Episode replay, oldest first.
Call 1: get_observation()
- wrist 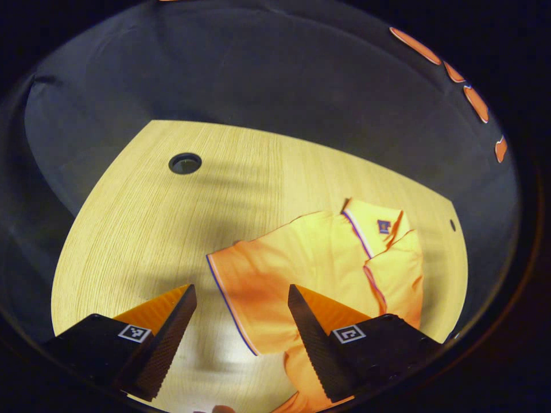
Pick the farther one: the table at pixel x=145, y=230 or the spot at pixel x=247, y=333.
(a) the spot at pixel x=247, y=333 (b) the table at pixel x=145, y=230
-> b
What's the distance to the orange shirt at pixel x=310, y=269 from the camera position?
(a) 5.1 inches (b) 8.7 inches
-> b
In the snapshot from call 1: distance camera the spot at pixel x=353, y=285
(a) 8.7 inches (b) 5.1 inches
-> a
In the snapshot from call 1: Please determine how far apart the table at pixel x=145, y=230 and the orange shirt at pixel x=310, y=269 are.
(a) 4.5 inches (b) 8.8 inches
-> b
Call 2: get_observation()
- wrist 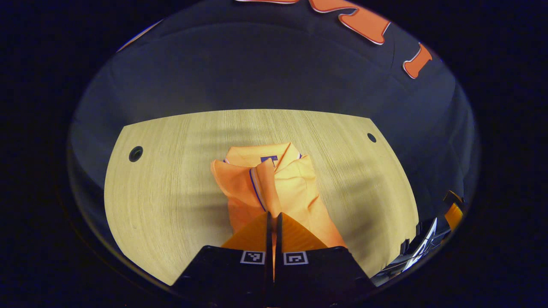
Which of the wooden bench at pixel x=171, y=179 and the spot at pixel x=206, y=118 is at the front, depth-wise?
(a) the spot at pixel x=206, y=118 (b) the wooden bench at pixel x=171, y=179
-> b
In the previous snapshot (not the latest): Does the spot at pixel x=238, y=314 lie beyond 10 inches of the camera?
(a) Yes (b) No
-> b
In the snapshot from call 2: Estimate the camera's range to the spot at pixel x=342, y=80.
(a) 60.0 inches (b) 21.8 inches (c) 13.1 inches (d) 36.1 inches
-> c
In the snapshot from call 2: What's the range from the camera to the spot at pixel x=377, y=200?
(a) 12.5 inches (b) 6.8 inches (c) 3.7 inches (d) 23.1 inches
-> a
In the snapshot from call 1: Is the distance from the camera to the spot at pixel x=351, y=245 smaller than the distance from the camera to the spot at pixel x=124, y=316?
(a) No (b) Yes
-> a
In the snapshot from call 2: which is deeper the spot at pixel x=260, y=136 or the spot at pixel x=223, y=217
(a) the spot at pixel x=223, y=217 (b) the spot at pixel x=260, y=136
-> b
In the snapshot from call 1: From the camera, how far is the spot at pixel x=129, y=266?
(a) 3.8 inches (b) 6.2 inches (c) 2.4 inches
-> b
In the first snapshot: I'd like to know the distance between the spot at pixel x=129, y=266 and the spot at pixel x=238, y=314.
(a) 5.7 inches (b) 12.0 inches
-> a
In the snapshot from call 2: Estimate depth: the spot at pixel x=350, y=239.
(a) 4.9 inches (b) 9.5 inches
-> b
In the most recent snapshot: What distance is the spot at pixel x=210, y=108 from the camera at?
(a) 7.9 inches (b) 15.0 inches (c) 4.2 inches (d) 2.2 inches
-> b
